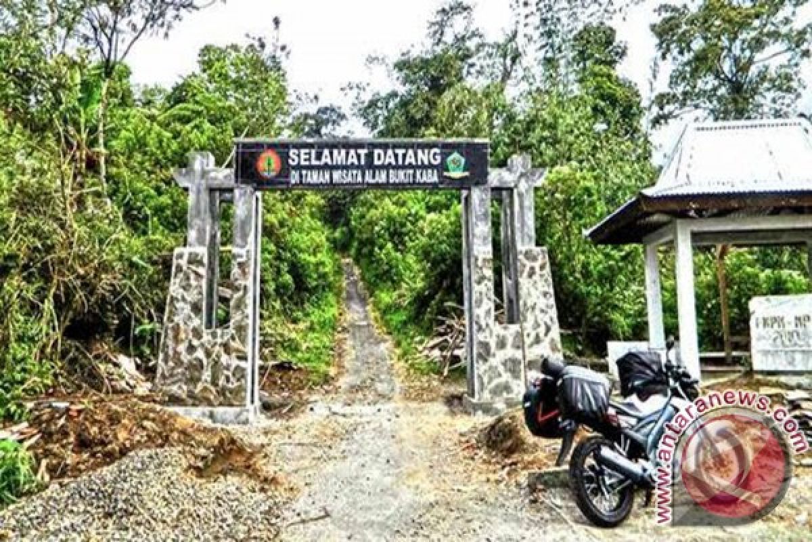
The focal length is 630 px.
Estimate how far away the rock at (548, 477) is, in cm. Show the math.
Endpoints: (527, 480), (569, 477)
Physical size ≈ 31.9 cm
Size in the image = √((569 - 527)² + (480 - 477)²) = 42 px
Depth = focal length × physical size / size in the image = 630 × 31.9 / 42 = 478.5 cm
